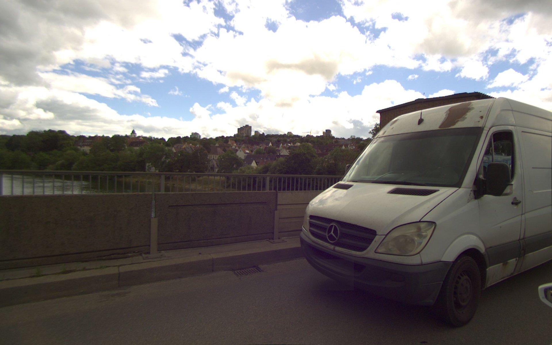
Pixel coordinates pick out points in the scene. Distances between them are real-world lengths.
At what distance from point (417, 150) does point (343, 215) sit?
2288 millimetres

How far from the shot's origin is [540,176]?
3.96 metres

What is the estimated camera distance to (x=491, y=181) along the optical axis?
3275mm

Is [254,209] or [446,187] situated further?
[254,209]

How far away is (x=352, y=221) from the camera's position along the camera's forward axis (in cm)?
386

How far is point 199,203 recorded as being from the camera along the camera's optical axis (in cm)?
454

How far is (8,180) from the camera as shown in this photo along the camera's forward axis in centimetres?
454

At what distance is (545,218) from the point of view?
4053 mm

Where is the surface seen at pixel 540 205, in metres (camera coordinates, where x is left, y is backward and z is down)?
(-3.62, -3.91, 0.41)

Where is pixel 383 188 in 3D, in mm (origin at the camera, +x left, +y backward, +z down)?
(-1455, -3913, 188)

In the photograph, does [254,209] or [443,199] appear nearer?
[443,199]

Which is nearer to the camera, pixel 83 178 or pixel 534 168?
pixel 534 168

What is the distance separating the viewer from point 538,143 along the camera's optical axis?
4.09 meters

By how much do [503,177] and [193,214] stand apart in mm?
4206

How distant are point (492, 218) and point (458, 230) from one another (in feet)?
1.93

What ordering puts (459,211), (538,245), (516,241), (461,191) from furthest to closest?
(538,245)
(516,241)
(461,191)
(459,211)

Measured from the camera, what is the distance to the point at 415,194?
11.4 feet

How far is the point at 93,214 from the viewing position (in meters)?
3.84

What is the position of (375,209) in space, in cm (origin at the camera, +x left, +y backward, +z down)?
(-122, -353, 42)

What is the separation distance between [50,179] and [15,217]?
5.47 ft

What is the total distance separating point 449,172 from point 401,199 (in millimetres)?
977

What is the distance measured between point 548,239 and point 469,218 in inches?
88.9

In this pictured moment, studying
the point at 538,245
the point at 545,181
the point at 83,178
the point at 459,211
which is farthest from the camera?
the point at 83,178
